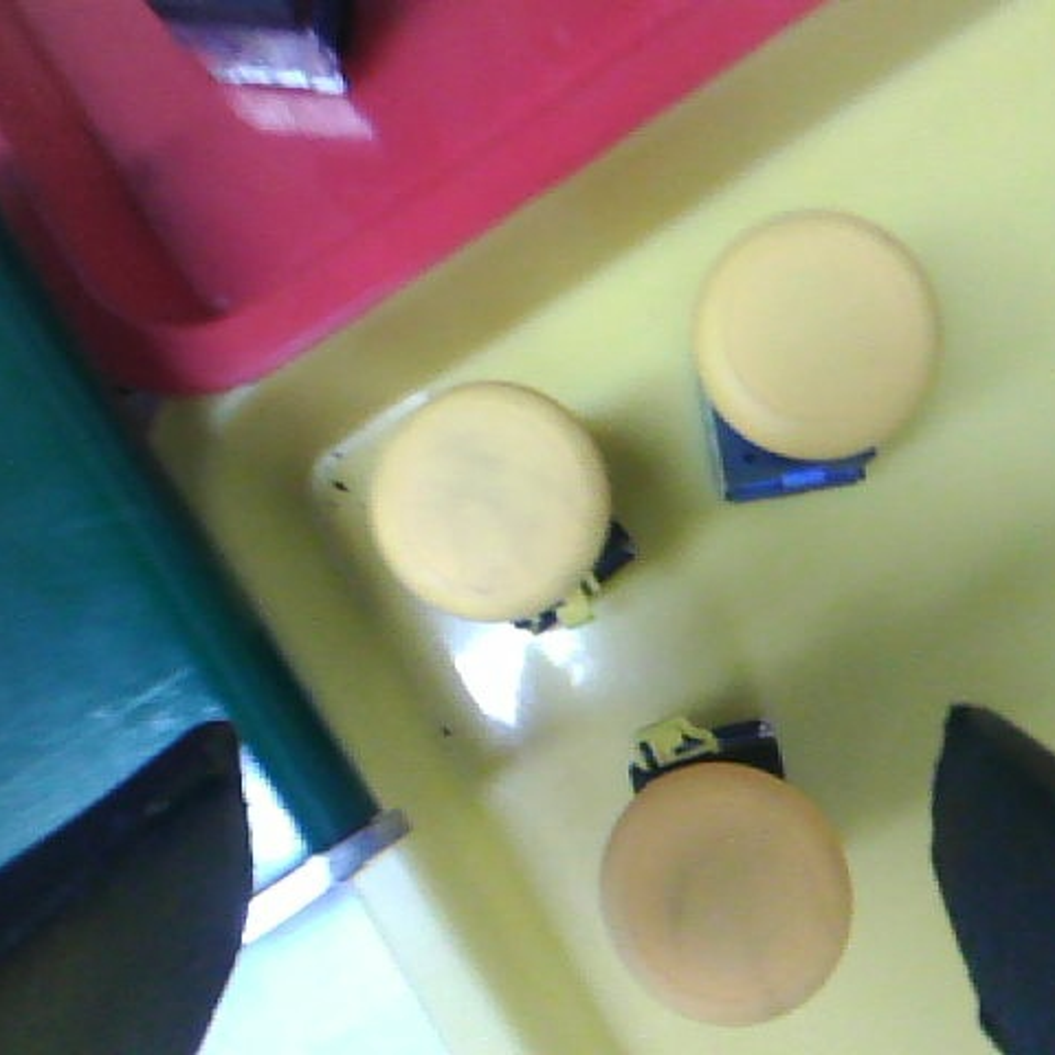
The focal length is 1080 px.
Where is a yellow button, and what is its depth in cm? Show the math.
Position in the image: (816, 317)
Opposite edges: (816, 212), (816, 458)
Size in the image = 458 - 212 = 246 px
Physical size: about 3.8 cm
Depth = focal length * physical size / size in the image = 1080 * 3.8 / 246 = 16.7 cm
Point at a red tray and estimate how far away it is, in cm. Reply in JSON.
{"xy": [209, 225], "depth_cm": 25.7}
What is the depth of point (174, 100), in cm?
26.0
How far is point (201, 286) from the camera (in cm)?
25.4
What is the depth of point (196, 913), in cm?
9.8
